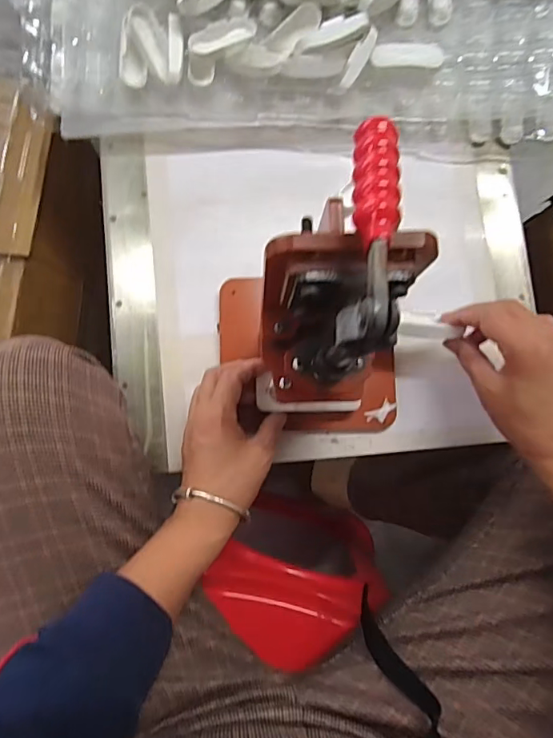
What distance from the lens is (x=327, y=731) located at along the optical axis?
34.7 cm

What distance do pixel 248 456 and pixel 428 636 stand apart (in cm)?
20.7

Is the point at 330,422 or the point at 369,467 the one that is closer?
the point at 330,422

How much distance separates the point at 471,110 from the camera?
0.511 m

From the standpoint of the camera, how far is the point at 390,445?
18.54 inches

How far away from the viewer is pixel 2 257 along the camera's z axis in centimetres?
54.8

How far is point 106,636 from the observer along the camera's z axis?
312 millimetres

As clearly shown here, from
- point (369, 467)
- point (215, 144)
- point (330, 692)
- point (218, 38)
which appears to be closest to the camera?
point (330, 692)

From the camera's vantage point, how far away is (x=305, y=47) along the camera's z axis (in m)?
0.445

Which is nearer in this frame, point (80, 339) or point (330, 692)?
point (330, 692)

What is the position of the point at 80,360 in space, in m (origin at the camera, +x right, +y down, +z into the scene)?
(-0.157, -0.007, 0.396)

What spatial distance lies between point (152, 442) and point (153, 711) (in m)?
0.207

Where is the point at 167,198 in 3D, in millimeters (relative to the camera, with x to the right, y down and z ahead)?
(-106, -165, 486)

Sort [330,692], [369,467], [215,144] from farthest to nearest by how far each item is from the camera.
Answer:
1. [369,467]
2. [215,144]
3. [330,692]

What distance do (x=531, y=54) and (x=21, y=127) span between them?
52.6cm

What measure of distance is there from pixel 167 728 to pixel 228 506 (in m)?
0.158

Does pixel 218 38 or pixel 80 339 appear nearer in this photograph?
pixel 218 38

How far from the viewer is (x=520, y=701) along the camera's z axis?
37.6cm

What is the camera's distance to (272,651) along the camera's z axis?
531mm

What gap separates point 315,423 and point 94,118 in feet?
1.166

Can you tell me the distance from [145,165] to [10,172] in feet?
0.598

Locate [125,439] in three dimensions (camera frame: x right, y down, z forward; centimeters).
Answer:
(-12.2, 5.6, 40.0)

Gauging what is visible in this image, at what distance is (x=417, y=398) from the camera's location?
471mm
